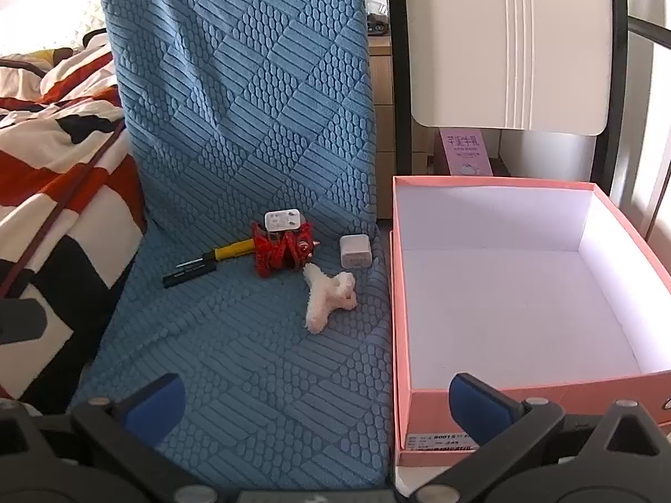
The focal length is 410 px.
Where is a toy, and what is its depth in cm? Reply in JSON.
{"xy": [331, 294], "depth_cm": 49.2}
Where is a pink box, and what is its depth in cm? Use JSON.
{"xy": [526, 284], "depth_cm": 51.1}
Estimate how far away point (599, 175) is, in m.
0.503
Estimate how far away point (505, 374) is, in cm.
41.0
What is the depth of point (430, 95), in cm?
48.0
